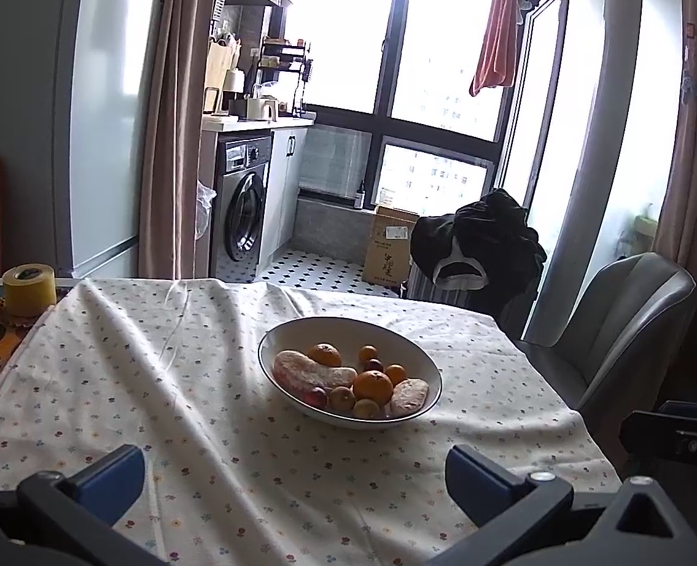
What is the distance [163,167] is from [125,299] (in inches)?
32.35

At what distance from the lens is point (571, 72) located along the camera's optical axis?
173.8 cm

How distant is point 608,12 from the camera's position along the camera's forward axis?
1.163 m

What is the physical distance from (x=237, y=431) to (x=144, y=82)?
115.7 centimetres

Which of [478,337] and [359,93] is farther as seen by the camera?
[359,93]

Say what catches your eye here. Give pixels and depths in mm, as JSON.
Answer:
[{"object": "bench", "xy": [205, 422], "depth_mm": 420}, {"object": "bowl", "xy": [349, 372], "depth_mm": 501}]

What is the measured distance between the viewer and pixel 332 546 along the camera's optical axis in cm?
31.6

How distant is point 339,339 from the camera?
581 millimetres

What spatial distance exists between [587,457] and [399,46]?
9.420ft

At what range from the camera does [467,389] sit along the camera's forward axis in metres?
0.570

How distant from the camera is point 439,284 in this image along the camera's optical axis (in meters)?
1.510

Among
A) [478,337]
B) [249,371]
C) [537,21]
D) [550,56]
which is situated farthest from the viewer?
[537,21]

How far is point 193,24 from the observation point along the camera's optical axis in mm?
1201

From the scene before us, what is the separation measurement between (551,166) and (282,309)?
1.726 metres

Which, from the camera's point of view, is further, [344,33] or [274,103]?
[344,33]

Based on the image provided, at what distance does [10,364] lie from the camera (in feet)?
1.341

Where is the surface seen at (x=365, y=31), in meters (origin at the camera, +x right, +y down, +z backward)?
(0.156, -1.724, -2.775)

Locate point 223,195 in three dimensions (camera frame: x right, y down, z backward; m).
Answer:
(-0.518, -0.379, -1.863)
